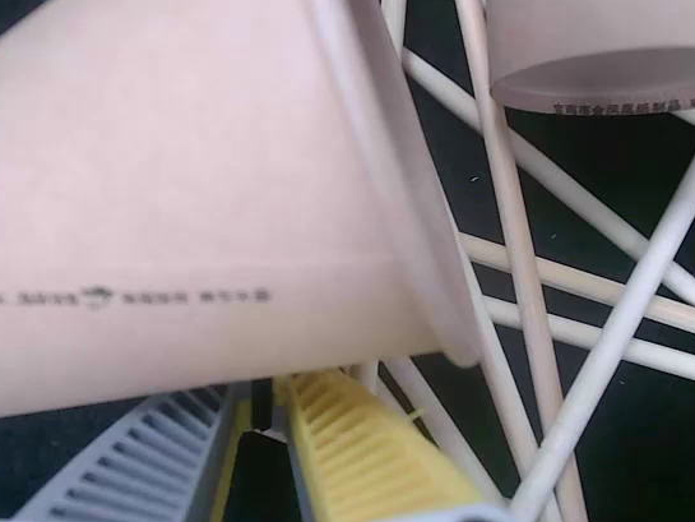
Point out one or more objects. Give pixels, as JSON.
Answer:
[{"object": "toppled paper cup", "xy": [154, 188]}]

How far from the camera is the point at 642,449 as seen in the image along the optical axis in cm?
14.3

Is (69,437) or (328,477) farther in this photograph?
(69,437)

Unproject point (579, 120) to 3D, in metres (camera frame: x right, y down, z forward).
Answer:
(0.058, -0.035, 0.149)

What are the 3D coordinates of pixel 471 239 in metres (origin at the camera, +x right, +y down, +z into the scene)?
(0.030, -0.005, 0.143)

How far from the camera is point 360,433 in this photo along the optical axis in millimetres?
93

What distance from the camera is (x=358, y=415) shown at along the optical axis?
0.319 ft

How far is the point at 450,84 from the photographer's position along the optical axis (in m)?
0.145

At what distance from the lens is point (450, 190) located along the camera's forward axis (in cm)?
14.4

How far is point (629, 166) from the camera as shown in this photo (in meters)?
0.149

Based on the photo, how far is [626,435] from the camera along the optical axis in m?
0.143

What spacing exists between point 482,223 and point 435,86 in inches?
1.41

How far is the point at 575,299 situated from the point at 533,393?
0.083 ft

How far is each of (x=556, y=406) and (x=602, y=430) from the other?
13mm

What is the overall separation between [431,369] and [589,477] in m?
0.044

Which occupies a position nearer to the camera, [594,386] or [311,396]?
[311,396]

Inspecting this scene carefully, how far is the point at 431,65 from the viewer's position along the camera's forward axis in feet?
0.487
